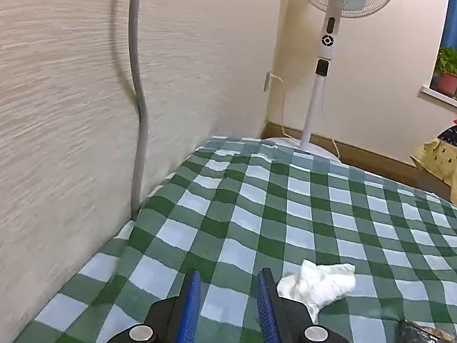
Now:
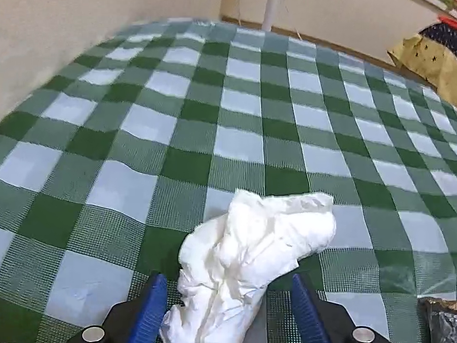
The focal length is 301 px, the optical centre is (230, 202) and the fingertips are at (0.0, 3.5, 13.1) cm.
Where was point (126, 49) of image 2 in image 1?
[217, 161]
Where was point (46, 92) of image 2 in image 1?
[175, 186]
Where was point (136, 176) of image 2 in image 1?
[244, 249]
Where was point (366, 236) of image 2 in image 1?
[373, 291]
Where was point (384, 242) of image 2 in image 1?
[385, 295]
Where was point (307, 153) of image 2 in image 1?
[340, 245]
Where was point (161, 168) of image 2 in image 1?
[257, 247]
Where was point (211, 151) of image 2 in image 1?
[284, 240]
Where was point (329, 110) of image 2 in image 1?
[355, 217]
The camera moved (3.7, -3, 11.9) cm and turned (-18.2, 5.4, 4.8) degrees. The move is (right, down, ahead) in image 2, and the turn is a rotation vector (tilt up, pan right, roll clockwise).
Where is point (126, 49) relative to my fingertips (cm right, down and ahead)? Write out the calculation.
Match in image 1: (217, 161)
Lens distortion: too large to triangulate
Depth by eye ≈ 25.5 cm
Right of the camera ≈ -10.2 cm
Down from the camera ≈ -15.0 cm
Offset = (right, down, depth) − fingertips = (-10.2, -15.0, 25.5) − (0.0, 3.5, 13.1) = (-10.2, -18.5, 12.4) cm
Would the fingertips close on that exact spot? no
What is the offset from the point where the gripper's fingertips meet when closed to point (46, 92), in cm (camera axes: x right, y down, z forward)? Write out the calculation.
Match in image 1: (175, 186)
Lens distortion: too large to triangulate
Depth by eye ≈ 18.0 cm
Right of the camera ≈ -13.5 cm
Down from the camera ≈ -8.1 cm
Offset = (right, down, depth) − fingertips = (-13.5, -8.1, 18.0) − (0.0, 3.5, 13.1) = (-13.5, -11.6, 4.9) cm
Would the fingertips close on that exact spot? no
